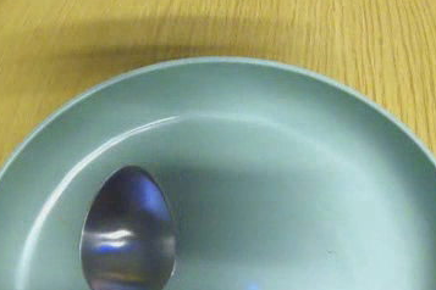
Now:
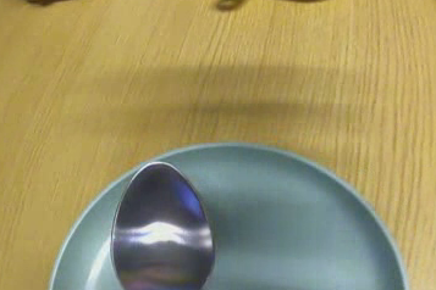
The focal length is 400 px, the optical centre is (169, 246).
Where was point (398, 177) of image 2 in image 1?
[423, 124]
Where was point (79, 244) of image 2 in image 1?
[3, 219]
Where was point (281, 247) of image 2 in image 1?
[299, 211]
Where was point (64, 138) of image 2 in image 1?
out of view
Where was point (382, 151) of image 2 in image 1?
[400, 94]
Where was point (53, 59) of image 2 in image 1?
out of view
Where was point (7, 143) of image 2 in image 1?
out of view
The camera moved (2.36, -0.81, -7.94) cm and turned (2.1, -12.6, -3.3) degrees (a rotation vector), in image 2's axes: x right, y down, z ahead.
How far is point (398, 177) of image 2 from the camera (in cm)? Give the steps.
In image 1: (423, 124)
Lens distortion: too large to triangulate
Depth by eye ≈ 21.2 cm
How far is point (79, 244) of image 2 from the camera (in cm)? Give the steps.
In image 1: (3, 219)
Lens distortion: too large to triangulate
Depth by eye ≈ 24.3 cm
